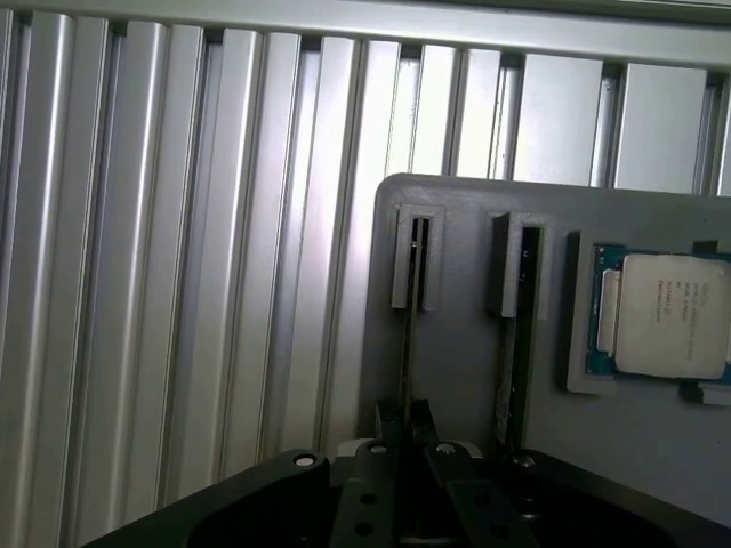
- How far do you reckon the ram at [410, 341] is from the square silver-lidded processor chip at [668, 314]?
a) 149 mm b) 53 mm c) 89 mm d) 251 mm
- c) 89 mm
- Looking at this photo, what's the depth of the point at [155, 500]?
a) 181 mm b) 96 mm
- a) 181 mm
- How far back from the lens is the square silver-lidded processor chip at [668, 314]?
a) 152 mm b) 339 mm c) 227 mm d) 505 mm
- a) 152 mm
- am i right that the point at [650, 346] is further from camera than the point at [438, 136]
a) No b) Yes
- a) No
